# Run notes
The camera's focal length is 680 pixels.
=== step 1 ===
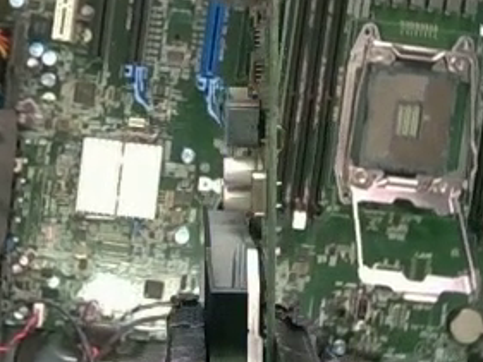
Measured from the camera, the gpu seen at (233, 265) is 144 mm away.
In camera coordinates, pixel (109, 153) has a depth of 371 mm.
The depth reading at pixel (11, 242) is 375 mm.
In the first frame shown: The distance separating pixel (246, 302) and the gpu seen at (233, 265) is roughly 11 mm.
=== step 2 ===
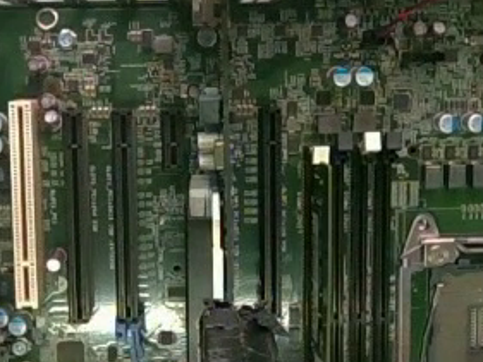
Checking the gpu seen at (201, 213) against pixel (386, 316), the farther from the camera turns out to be pixel (386, 316).
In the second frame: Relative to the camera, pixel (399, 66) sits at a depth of 290 mm.
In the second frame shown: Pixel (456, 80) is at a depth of 293 mm.
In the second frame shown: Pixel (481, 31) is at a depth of 291 mm.
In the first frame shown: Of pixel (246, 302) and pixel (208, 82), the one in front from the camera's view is pixel (246, 302).
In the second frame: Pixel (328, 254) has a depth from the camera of 299 mm.
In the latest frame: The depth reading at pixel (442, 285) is 306 mm.
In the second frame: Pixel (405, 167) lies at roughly 297 mm from the camera.
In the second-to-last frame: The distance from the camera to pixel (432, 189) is 393 mm.
